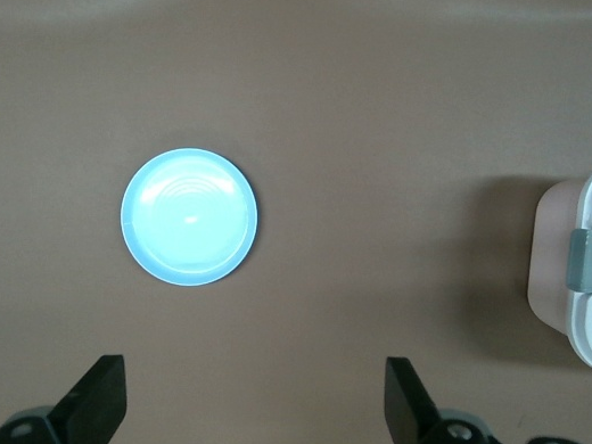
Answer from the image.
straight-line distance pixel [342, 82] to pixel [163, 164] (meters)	0.269
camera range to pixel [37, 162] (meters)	0.604
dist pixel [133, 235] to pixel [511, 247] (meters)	0.518
